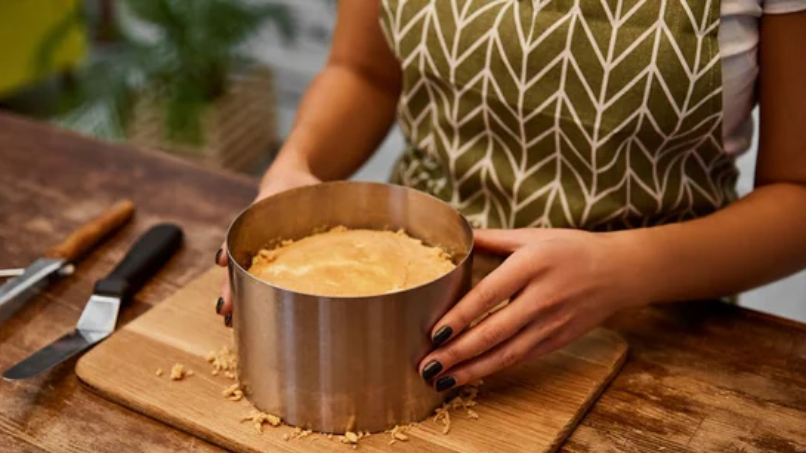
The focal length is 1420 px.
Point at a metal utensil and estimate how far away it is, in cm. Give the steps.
Location: (345, 330)
Endpoints: (312, 428), (377, 185)
Span in the image = √((377 - 312)² + (428 - 185)²) = 252 px
Real span ≈ 16.2 cm
Distance = focal length × real span / span in the image = 1420 × 16.2 / 252 = 91.3 cm
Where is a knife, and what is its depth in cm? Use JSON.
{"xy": [51, 262], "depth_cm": 110.2}
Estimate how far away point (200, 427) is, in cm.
92.5
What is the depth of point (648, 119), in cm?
102.8
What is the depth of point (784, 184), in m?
1.030
